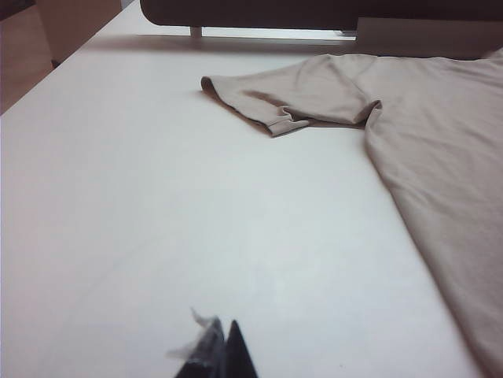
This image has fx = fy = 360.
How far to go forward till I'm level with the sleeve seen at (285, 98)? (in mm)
Something like 439 millimeters.
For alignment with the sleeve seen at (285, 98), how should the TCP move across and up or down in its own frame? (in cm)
Shift 4.4 centimeters to the right and 5.2 centimeters down.
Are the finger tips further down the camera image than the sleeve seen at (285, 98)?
Yes.
